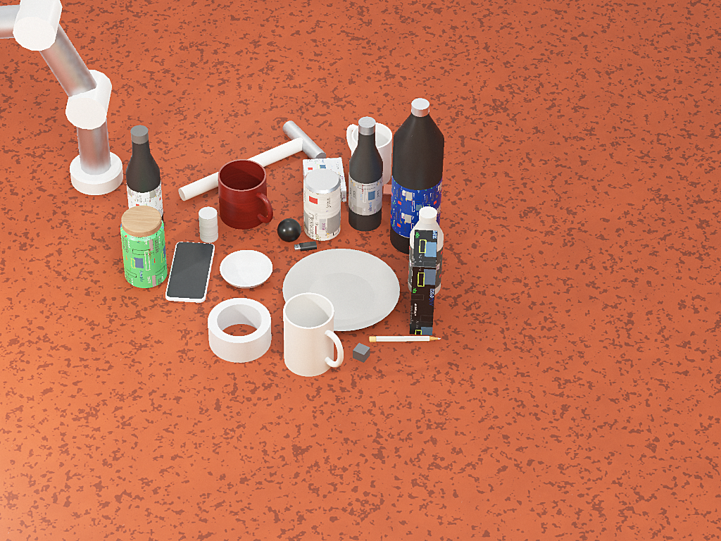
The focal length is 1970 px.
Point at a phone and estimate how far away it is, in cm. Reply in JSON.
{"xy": [190, 272], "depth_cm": 345.9}
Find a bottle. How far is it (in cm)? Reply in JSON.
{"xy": [365, 179], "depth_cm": 346.6}
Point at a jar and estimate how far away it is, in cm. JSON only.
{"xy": [143, 246], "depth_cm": 336.4}
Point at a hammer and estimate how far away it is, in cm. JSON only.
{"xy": [262, 158], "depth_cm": 365.6}
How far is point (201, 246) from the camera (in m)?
3.507
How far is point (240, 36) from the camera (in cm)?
396.0
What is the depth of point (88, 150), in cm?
355.9
